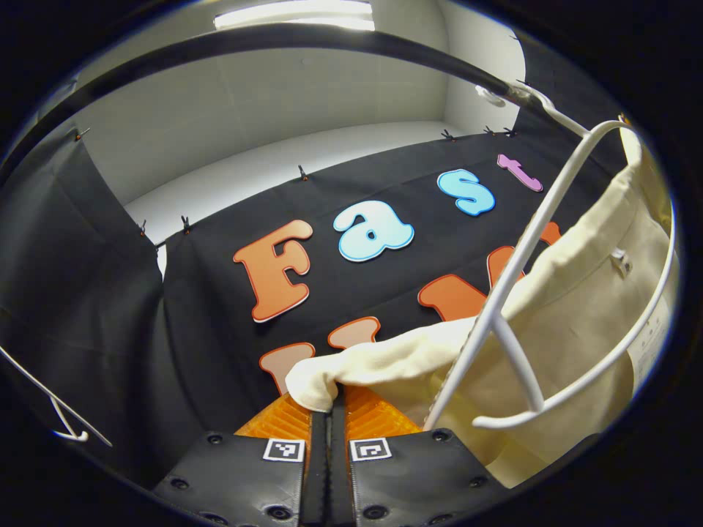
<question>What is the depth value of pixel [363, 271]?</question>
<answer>It's 65.0 centimeters away.</answer>
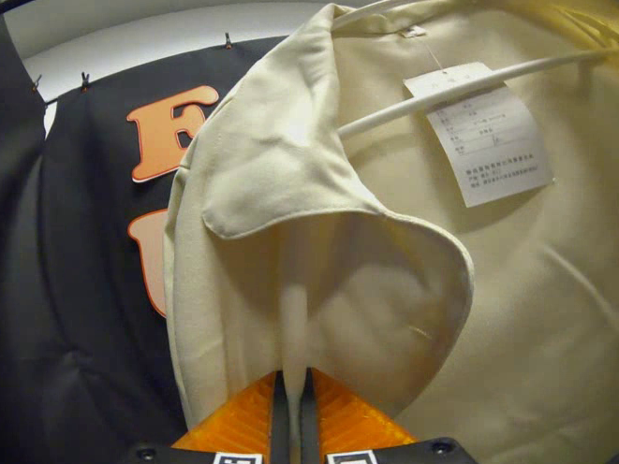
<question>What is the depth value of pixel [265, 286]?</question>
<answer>It's 14.4 centimeters away.</answer>
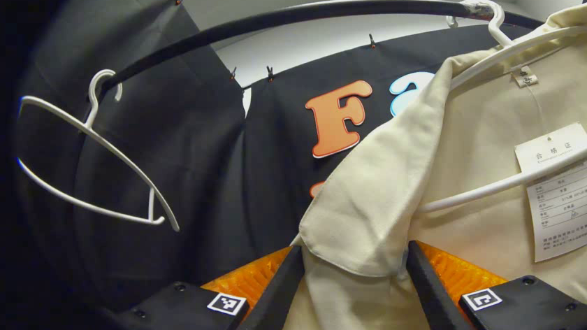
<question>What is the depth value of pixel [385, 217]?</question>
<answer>It's 10.7 centimeters away.</answer>
